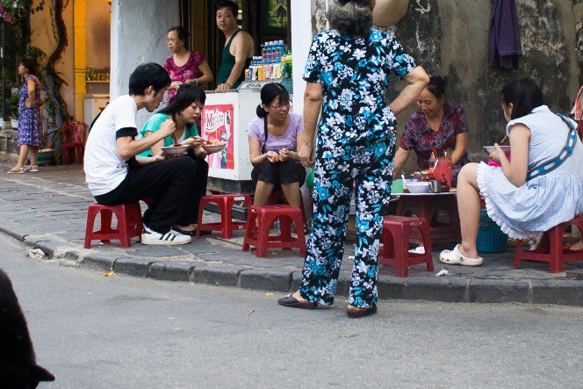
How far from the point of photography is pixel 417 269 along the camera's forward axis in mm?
6845

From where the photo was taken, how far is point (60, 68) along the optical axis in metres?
18.7

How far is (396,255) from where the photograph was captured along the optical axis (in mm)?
6535

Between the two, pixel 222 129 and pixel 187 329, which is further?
pixel 222 129

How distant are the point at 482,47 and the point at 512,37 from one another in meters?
0.29

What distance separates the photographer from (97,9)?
19528 mm

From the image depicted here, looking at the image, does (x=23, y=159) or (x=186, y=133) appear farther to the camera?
(x=23, y=159)

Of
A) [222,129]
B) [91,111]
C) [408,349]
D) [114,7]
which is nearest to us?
[408,349]

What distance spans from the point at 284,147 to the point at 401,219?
5.98 ft

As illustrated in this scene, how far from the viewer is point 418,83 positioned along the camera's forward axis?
5592mm

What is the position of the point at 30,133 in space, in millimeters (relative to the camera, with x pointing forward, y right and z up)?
(15206, -4379, 1016)

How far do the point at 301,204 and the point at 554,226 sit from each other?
2410 mm

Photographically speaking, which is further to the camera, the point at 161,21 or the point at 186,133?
the point at 161,21

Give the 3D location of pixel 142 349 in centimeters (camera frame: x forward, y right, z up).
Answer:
(485, -79, -82)

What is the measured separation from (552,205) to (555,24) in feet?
8.70

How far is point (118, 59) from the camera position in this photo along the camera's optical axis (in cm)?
1205

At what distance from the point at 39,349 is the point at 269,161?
11.5 feet

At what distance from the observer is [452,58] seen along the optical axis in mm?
8232

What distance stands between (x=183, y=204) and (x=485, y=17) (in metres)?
3.23

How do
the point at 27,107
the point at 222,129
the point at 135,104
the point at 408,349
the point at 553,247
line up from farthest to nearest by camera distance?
1. the point at 27,107
2. the point at 222,129
3. the point at 135,104
4. the point at 553,247
5. the point at 408,349

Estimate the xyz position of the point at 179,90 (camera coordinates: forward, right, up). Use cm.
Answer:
(822, -101, 94)

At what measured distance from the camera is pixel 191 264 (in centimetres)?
700

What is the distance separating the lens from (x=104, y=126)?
784 cm
